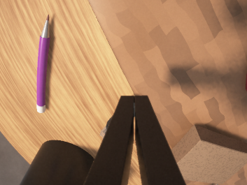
between the box at (210, 155) and pixel (8, 120) which is further from camera pixel (8, 120)
Is the mug at (55, 179) in excess of 29 cm from the lens? No
Which is more close to camera, the pen at (43, 67) or pixel (176, 123)? pen at (43, 67)
Which one is farther, camera-wise: pixel (241, 141) or pixel (172, 54)? pixel (241, 141)
Work out how far pixel (20, 1) is from the camera's viewpoint. I need it in cm. 11.8
